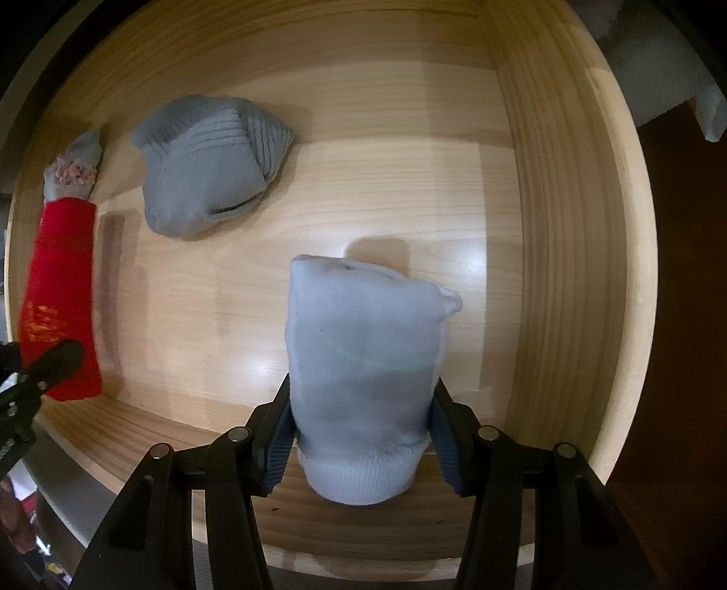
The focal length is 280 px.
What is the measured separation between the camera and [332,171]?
0.416 feet

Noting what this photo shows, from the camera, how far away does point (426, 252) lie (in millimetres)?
127

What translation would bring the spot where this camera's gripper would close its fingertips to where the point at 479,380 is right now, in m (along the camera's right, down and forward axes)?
(0.060, -0.002, 0.003)

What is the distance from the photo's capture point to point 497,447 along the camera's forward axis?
0.067 meters

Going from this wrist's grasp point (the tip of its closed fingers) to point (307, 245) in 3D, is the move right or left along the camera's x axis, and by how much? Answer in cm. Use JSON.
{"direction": "left", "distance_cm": 2.8}

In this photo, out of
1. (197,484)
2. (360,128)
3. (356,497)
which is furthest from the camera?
(360,128)

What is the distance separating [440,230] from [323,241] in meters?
0.056

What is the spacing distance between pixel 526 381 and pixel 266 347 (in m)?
0.136

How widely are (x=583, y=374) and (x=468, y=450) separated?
0.052 m

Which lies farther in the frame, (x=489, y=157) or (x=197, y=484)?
(x=489, y=157)

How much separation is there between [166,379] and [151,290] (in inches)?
2.42

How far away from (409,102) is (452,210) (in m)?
0.067

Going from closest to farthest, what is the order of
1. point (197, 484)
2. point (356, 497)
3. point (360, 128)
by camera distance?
point (197, 484)
point (356, 497)
point (360, 128)

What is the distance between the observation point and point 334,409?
0.085 meters

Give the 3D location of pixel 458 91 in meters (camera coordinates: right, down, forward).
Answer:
(0.055, -0.125, 0.112)

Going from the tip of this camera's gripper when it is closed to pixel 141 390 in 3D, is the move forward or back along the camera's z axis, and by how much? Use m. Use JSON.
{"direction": "forward", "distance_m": 0.031}

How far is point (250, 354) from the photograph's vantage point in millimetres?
144

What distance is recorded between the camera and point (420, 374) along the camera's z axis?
0.086 meters

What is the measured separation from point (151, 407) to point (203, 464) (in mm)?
153

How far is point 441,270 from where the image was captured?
0.127 meters

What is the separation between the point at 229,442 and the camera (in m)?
0.068

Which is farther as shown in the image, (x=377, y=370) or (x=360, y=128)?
(x=360, y=128)

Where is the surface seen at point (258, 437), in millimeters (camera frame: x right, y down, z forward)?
(-30, 36, 72)

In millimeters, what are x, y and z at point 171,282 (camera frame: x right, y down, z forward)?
(-119, -20, 145)

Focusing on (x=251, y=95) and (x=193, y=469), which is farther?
(x=251, y=95)

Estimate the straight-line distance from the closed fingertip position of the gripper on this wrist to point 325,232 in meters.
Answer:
0.078

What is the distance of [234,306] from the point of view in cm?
14.2
